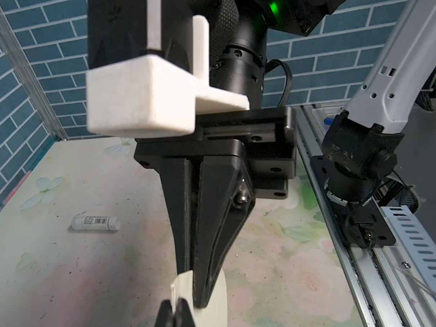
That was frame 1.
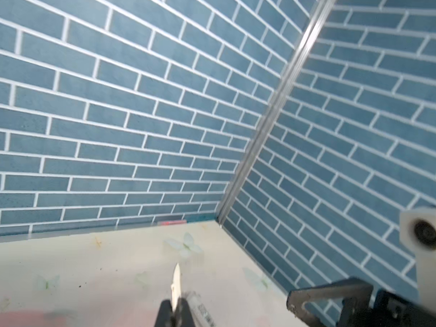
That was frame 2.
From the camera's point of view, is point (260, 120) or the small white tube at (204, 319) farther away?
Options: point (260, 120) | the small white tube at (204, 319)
point (260, 120)
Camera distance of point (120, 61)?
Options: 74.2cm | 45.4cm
45.4cm
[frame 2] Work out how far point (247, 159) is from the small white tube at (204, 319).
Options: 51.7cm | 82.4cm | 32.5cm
51.7cm
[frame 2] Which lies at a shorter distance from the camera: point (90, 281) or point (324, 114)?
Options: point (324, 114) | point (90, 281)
point (90, 281)
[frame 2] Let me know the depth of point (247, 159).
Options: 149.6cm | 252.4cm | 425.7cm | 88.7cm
88.7cm
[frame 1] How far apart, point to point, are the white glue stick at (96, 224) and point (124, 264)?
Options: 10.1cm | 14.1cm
10.1cm
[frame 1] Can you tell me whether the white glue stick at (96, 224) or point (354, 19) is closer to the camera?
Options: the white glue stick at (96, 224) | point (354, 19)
the white glue stick at (96, 224)
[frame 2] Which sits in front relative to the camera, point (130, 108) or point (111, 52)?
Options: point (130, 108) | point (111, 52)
point (111, 52)
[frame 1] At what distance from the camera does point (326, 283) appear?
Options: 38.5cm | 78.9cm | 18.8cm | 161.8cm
38.5cm
